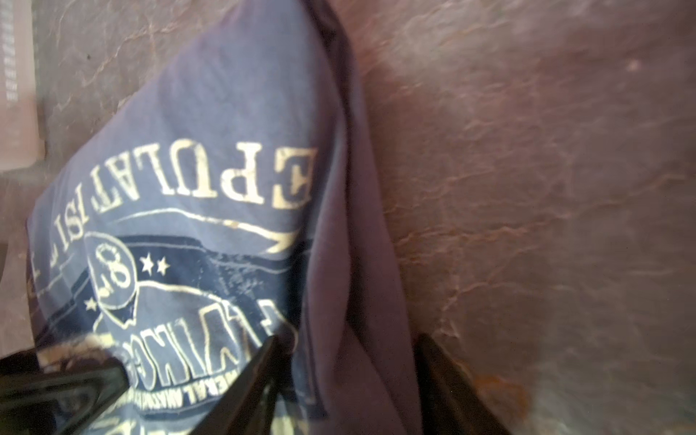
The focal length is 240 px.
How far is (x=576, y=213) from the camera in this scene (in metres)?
0.074

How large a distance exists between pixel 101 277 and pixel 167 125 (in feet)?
0.338

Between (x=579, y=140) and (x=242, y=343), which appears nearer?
(x=579, y=140)

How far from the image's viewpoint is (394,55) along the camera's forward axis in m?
0.096

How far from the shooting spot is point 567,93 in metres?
0.074

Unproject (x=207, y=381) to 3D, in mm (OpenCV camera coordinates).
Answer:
(-65, 76, 117)

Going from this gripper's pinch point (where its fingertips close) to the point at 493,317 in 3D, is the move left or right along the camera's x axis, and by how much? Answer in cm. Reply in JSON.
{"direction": "right", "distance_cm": 5.3}

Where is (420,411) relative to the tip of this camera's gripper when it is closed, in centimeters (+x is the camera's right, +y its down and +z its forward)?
(2.7, 1.3, -1.1)

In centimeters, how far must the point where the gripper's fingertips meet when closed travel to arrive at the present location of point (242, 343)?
4.5

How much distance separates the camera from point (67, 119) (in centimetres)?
23.5

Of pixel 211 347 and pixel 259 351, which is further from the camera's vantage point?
pixel 211 347

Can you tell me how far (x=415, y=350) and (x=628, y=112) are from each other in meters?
0.095

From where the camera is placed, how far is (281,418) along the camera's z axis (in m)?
0.089

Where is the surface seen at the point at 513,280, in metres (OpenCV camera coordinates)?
(0.057, 0.022, 0.082)

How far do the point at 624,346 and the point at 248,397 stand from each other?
10.9 centimetres

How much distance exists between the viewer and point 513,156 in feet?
0.265

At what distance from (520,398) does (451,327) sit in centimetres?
2.9

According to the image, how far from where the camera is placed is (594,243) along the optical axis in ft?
0.239

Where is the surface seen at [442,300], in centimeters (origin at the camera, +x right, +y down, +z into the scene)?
(3.7, 3.1, 9.2)

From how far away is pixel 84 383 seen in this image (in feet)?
0.435

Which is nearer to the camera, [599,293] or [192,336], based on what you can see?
[599,293]

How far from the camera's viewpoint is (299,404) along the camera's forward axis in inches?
3.31

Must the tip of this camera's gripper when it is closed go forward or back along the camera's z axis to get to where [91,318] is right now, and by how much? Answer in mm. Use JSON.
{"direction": "forward", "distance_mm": 51}

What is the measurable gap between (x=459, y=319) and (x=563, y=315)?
0.100 ft

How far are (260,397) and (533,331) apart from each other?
0.090 m
